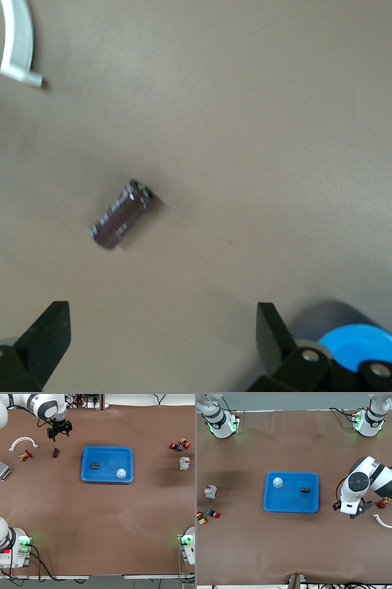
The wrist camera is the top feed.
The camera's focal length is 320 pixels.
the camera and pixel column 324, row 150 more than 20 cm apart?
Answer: yes
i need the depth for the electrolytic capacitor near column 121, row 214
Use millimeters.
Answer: approximately 266 mm
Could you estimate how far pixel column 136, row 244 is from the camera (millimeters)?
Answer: approximately 299 mm
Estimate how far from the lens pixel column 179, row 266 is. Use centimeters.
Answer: approximately 29.7 cm
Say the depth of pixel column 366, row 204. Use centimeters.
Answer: approximately 27.1 cm
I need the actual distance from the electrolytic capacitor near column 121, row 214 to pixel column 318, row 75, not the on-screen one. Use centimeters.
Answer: approximately 19.8 cm
